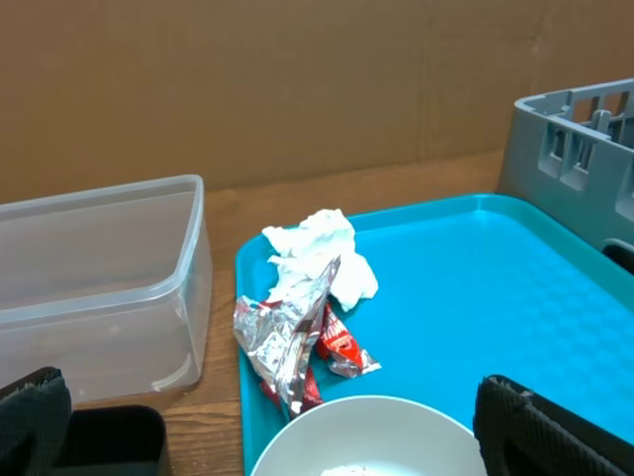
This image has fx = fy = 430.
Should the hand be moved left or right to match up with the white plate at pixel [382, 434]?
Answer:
Right.
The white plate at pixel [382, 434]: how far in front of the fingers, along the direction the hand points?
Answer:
Approx. 8.7 cm.
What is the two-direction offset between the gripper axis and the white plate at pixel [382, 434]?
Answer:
5.8 cm right / 12.0 cm down.
